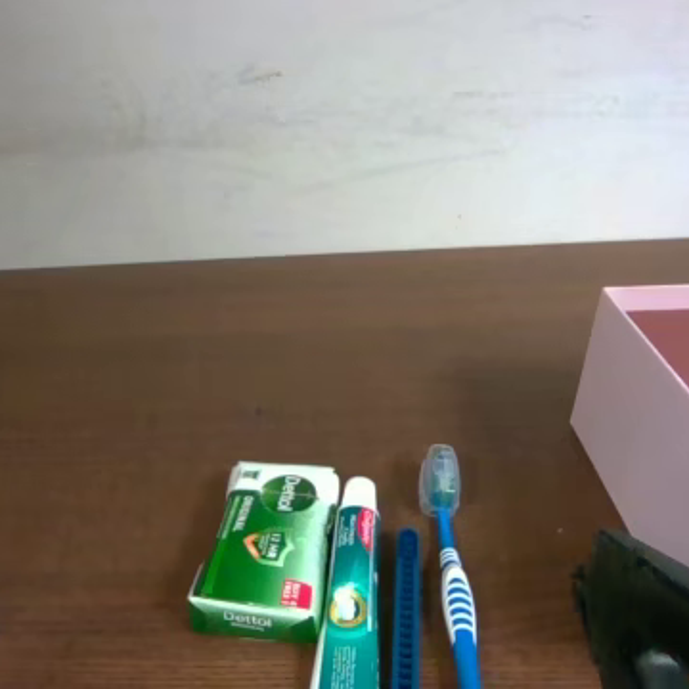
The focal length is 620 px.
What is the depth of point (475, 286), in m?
0.557
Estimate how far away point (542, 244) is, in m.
0.623
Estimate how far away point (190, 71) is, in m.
0.544
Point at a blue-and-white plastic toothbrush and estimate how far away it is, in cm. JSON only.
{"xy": [441, 469], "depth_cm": 32.5}
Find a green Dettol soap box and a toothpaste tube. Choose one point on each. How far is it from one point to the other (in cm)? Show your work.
Green Dettol soap box: at (261, 577), depth: about 26.7 cm
Toothpaste tube: at (347, 653), depth: about 24.9 cm
Offset in the image plane: about 4.3 cm
Depth offset = 26.7 - 24.9 = 1.8 cm
Straight-line distance = sqrt(offset in the image plane^2 + depth offset^2) = sqrt(4.3^2 + 1.8^2) = 4.7 cm
